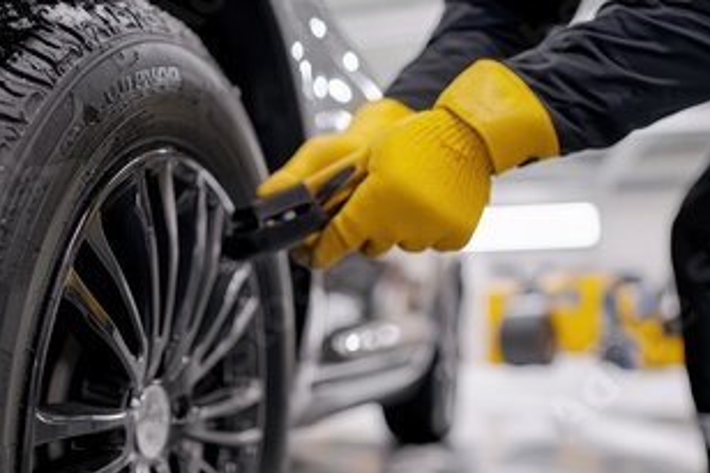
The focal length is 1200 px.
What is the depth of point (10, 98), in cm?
88.4
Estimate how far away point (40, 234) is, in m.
0.889
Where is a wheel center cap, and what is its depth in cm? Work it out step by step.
Location: (153, 421)
Opposite edges: (150, 458), (155, 386)
Apparent size = sqrt((155 - 150)^2 + (458 - 386)^2) = 72 px
True size ≈ 6.4 cm
Depth = focal length * true size / apparent size = 1200 * 6.4 / 72 = 106.7 cm
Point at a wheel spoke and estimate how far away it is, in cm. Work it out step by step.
Location: (164, 254)
Opposite edges: (160, 368), (164, 162)
Apparent size = sqrt((164 - 160)^2 + (368 - 162)^2) = 206 px
True size ≈ 18.7 cm
Depth = focal length * true size / apparent size = 1200 * 18.7 / 206 = 108.9 cm
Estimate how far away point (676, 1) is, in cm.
112.1
